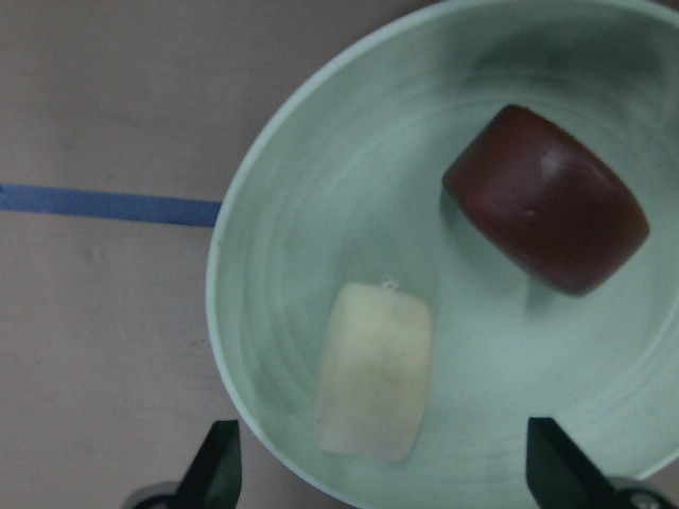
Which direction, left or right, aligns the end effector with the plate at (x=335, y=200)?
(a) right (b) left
b

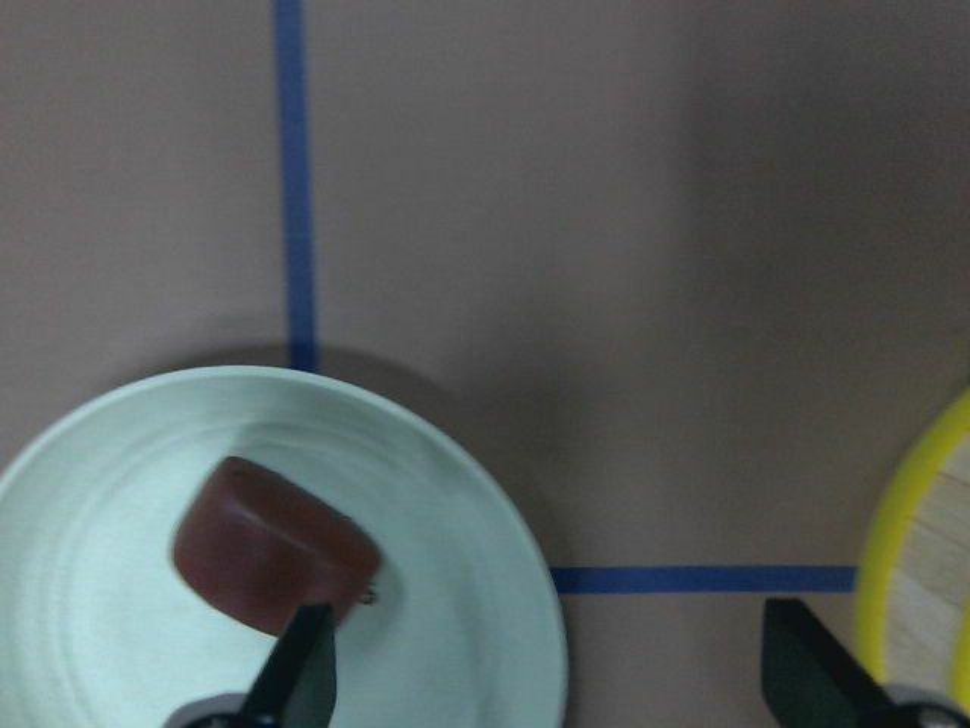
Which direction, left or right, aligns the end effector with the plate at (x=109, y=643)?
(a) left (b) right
a

